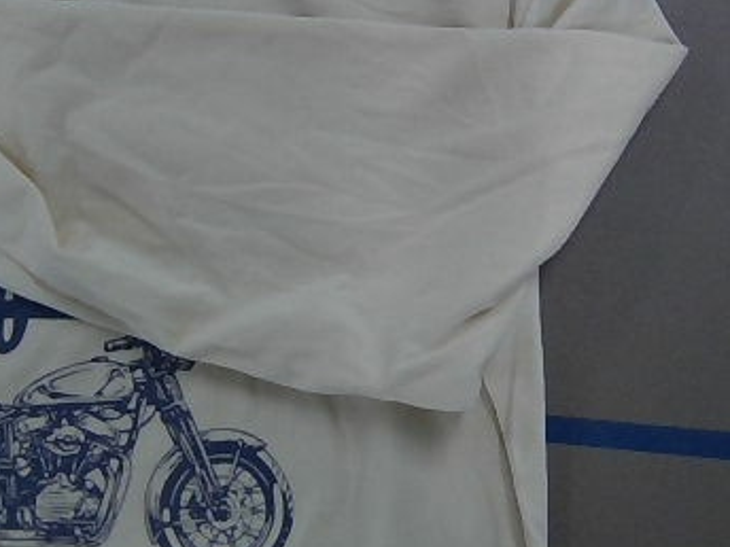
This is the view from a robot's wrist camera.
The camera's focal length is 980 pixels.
(1) So is pixel [262, 359] further from the camera than 30 in, would you say?
Solution: No
(2) Looking at this photo, what's the depth of pixel [673, 512]? Measure in inches. Roughly is fine.
Solution: 14 in
(3) what depth is pixel [272, 391] at
Measure in inches. Roughly is fine.
Solution: 14 in
(4) the depth at pixel [268, 238]? Measure in inches. Roughly is fine.
Solution: 14 in
